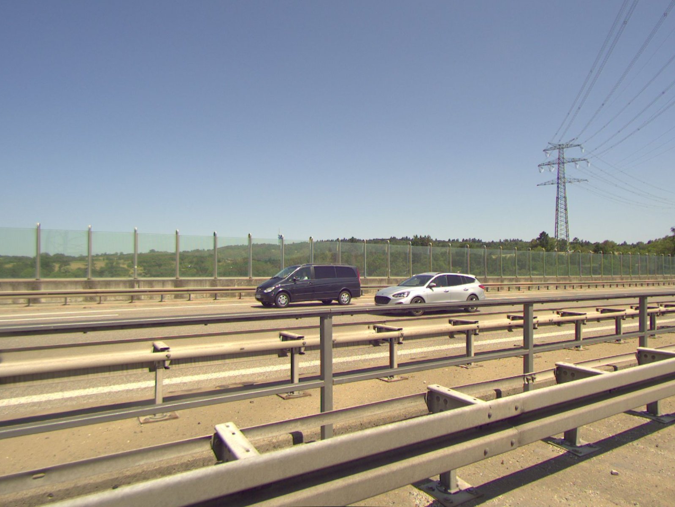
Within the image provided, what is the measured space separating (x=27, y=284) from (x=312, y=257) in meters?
14.4

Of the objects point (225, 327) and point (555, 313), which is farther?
point (225, 327)

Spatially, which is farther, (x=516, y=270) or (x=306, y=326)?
(x=516, y=270)

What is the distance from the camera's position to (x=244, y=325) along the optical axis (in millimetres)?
11018

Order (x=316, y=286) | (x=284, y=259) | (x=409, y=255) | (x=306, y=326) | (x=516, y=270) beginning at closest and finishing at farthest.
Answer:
1. (x=306, y=326)
2. (x=316, y=286)
3. (x=284, y=259)
4. (x=409, y=255)
5. (x=516, y=270)

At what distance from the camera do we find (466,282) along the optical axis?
15.6m

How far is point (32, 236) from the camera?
18922 mm

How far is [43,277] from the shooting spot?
19.0 meters

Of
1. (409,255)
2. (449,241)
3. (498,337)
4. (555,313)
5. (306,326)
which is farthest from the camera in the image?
(449,241)

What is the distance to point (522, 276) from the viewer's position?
120 ft

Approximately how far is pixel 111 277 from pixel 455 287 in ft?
53.3

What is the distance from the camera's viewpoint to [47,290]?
59.5 feet

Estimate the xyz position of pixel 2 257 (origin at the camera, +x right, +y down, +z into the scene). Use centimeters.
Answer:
(-1473, 16, 1840)

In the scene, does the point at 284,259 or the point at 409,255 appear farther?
the point at 409,255

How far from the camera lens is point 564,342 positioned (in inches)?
292

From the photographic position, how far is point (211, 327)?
1047 cm

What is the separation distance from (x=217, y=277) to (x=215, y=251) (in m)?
1.43

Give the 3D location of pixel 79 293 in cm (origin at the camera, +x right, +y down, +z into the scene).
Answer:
(-1219, 180, 1973)

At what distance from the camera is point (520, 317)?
20.4 feet

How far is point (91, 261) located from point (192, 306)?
673 centimetres

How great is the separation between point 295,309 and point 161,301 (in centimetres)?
817

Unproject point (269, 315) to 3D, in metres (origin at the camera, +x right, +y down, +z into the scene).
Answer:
(-2.20, 1.91, 13.39)

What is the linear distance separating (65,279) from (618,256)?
5086 centimetres
